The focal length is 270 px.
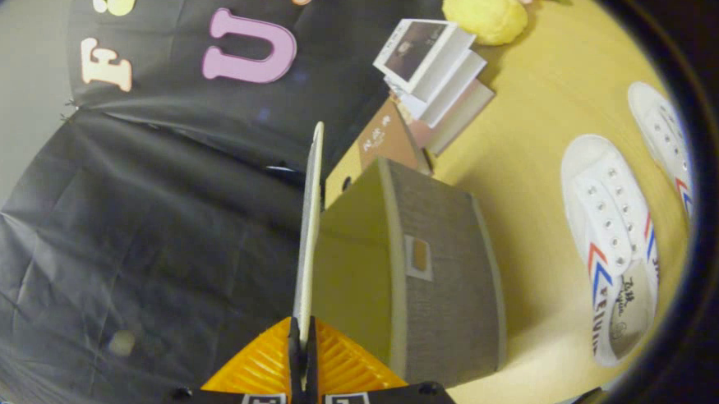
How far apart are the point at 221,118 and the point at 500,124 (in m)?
1.014

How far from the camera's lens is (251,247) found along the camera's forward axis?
0.887 m

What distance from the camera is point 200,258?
75.9cm

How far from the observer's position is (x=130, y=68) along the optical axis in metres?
0.663

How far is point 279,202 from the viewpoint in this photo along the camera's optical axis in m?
1.057

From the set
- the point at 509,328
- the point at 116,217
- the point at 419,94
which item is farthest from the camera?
the point at 116,217

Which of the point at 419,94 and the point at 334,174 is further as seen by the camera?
the point at 334,174

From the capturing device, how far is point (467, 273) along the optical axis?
9.92 inches

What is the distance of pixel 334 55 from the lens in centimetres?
75.3

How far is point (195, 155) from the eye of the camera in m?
0.948

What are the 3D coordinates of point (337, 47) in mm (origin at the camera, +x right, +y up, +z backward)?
(-41, 565, -725)

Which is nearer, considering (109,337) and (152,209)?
(109,337)

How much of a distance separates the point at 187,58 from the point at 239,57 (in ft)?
0.691

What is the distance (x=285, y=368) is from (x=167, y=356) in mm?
787

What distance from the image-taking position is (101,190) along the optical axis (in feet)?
2.180

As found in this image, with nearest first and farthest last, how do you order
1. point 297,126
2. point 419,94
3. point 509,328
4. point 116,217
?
point 509,328, point 419,94, point 116,217, point 297,126

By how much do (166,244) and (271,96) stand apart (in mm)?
715

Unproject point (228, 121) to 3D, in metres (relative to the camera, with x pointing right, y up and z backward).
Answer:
(-0.521, 0.392, -0.976)

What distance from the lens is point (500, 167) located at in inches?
13.70

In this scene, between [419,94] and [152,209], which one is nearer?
[419,94]

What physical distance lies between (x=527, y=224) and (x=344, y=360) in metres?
0.288

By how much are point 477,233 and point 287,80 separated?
840mm

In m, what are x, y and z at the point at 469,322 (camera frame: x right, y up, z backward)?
(0.109, -0.124, -0.214)
